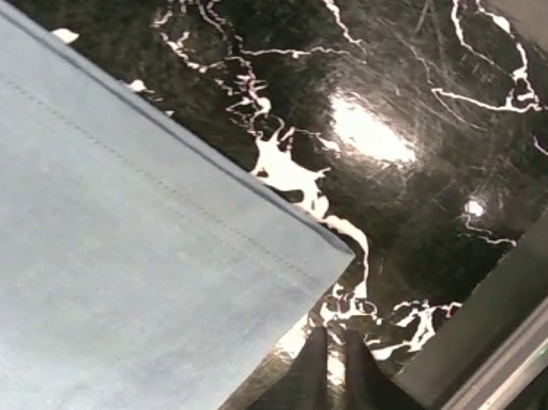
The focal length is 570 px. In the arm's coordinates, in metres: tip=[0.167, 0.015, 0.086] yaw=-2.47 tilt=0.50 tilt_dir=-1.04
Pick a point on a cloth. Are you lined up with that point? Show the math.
Cloth: pixel (84, 277)
Where the gripper would land: (322, 245)
Error right in the image: about -0.091 m
Error up in the image: about -0.009 m
Image right, in the arm's axes = (cos(yaw), sin(yaw)) = (cos(-2.47), sin(-2.47)) = (-0.783, -0.622)
Image up, in the arm's axes = (-sin(yaw), cos(yaw)) = (0.622, -0.783)
Move = error right * image right + error up * image up = -0.091 * (-0.783, -0.622) + (-0.009) * (0.622, -0.783) = (0.066, 0.064) m
New position = tip + move = (0.167, 0.015) + (0.066, 0.064) = (0.233, 0.079) m
Length of the move = sqrt(0.066^2 + 0.064^2) = 0.092 m
Lined up (within 0.02 m)? 0.092 >= 0.02, so no
